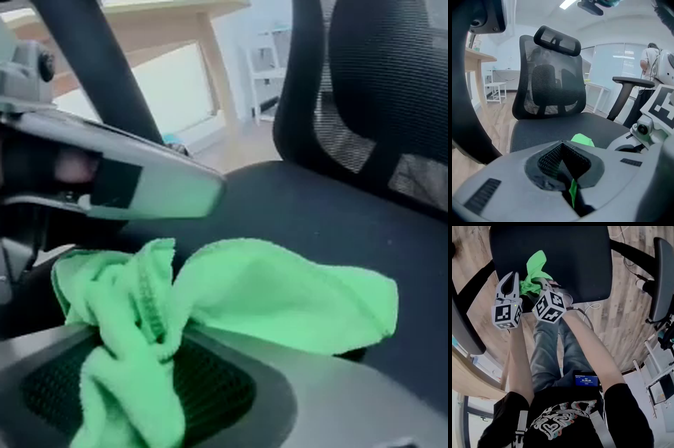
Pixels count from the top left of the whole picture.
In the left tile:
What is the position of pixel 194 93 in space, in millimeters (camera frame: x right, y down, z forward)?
(-194, -1205, 1790)

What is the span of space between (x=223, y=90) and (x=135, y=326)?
747 mm

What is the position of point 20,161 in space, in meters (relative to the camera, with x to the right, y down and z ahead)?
(-0.070, -0.024, 0.049)

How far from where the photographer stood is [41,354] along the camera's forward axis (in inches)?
1.87

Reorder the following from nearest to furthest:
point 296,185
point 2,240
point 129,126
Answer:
point 2,240, point 129,126, point 296,185

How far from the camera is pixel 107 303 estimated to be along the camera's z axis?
83mm

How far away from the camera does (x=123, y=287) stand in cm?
9.0

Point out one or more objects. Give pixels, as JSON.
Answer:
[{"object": "cloth", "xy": [282, 286]}]

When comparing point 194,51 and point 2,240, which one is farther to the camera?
point 194,51

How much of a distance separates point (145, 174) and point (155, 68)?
6.016 feet

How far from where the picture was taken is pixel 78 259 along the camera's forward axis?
0.098m

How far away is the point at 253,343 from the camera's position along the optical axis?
3.45 inches

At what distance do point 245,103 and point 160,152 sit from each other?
7.334 ft

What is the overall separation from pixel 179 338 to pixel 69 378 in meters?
0.052

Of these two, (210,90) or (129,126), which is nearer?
(129,126)

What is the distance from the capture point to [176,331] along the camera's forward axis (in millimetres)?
92

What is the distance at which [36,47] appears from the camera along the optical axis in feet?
0.177

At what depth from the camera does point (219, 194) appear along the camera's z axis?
0.370 feet
